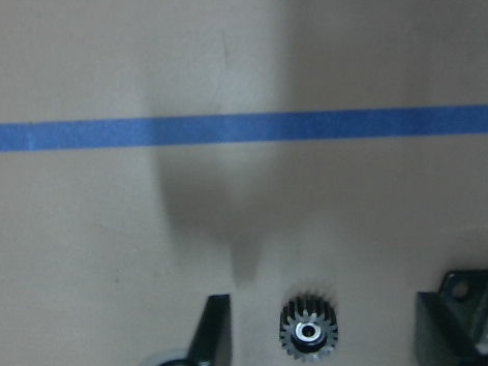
Tell me the distance from the viewpoint to the gear seen at <308, 322>.
a. 17.6 cm b. 62.1 cm c. 33.0 cm
a.
The gear seen at <308, 322>: lateral and vertical shift needed to align the TCP in centimetres?
left: 0.4 cm; down: 0.9 cm
